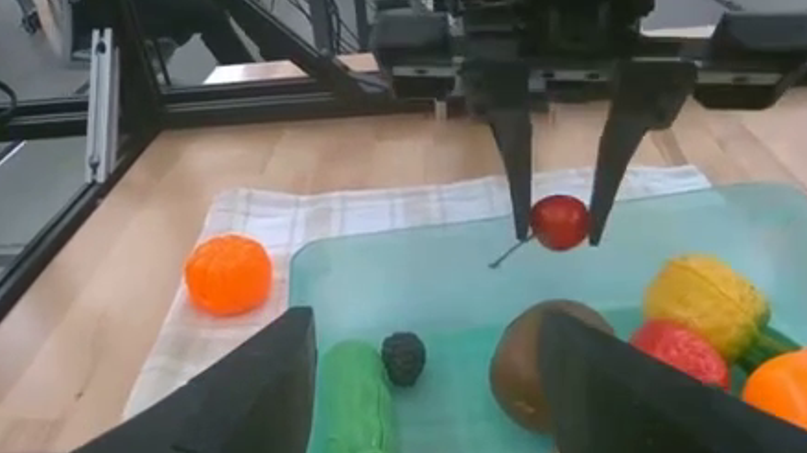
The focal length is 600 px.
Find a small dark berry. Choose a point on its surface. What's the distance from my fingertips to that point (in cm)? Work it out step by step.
Where the fingertips would meet: at (433, 344), depth: about 10.9 cm
Small dark berry: at (404, 350), depth: about 30.2 cm
Forward = object depth - fingertip depth = 30.2 - 10.9 = 19.3 cm
Right of the fingertips: about 0.4 cm
Down from the fingertips: about 3.6 cm
Total distance = sqrt(forward^2 + right^2 + down^2) = sqrt(19.3^2 + 0.4^2 + 3.6^2) = 19.6 cm
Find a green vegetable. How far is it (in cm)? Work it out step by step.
Position in the image: (360, 404)
Edge pixels: (328, 428), (393, 422)
Span in pixels = sqrt((393 - 328)^2 + (428 - 422)^2) = 65 px
Actual span: about 2.8 cm
Distance = focal length * actual span / span in pixels = 600 * 2.8 / 65 = 25.8 cm
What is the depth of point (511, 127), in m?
0.27
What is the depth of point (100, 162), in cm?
54.9
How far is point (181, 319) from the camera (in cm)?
36.0
